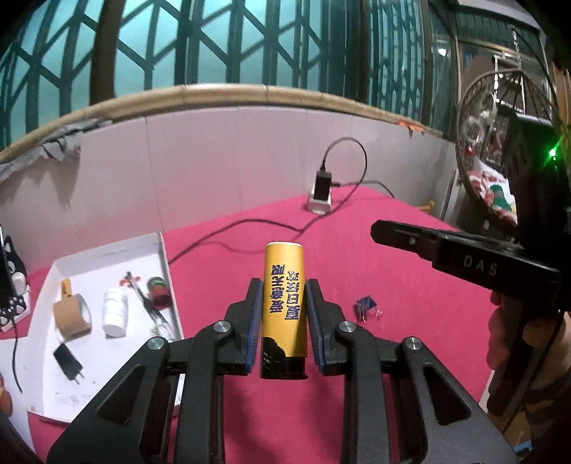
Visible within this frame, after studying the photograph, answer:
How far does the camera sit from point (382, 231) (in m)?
0.155

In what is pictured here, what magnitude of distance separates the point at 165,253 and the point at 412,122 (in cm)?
124.3

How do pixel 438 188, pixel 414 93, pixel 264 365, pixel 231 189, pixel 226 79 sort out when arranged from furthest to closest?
pixel 438 188 > pixel 414 93 > pixel 226 79 > pixel 231 189 > pixel 264 365

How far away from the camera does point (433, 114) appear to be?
1331 mm

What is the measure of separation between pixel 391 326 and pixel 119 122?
584mm

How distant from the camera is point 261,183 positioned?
532 millimetres

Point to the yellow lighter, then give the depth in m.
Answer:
(284, 300), 0.112 m

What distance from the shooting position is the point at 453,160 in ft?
5.081

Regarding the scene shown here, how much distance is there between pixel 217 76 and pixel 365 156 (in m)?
0.573

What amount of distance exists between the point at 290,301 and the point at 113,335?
0.840 ft

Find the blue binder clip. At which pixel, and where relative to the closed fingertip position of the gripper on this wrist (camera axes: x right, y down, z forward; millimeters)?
(366, 308), offset (110, 62, 134)

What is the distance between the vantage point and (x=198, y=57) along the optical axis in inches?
18.26

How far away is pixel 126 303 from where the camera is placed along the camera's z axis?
235 mm

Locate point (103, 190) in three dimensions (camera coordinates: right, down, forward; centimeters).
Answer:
(-34.7, -8.5, 31.6)

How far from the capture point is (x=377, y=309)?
0.936 feet

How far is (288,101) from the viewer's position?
1.685ft

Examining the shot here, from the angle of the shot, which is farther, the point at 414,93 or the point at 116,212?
the point at 414,93

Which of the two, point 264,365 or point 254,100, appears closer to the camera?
point 264,365

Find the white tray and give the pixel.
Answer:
(162, 257)

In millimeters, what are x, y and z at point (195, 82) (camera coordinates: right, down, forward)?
(-255, -445, 497)
